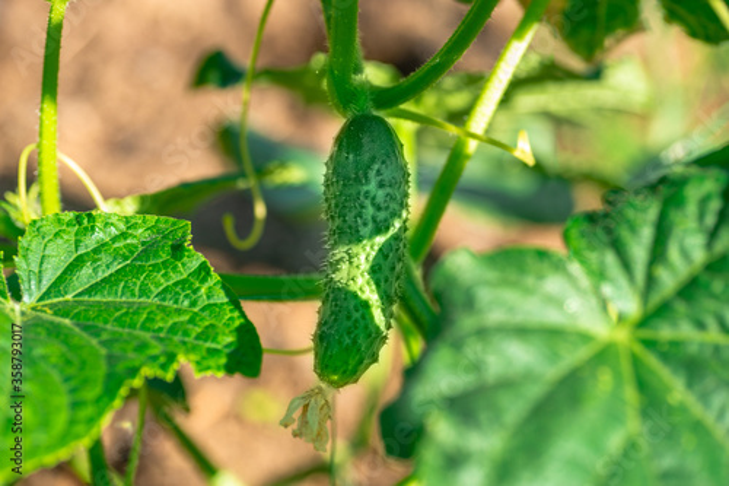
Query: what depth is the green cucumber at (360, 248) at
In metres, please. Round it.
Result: 0.41 metres
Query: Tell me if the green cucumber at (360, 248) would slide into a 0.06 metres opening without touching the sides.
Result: yes
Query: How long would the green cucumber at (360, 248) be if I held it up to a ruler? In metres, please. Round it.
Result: 0.09 metres
